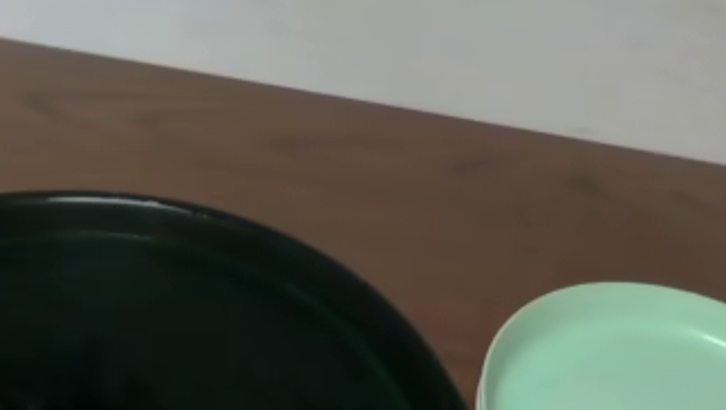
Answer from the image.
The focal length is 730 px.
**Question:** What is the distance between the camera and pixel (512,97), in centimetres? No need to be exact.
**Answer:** Estimated at 58 cm.

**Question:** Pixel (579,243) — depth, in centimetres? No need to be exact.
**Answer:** Looks like 46 cm.

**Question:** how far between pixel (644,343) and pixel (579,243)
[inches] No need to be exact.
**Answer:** Close to 5 in.

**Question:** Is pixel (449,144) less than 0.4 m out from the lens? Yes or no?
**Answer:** no

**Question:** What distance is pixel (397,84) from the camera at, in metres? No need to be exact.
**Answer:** That's 0.59 m.

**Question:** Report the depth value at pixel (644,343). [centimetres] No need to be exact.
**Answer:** Depth: 35 cm.

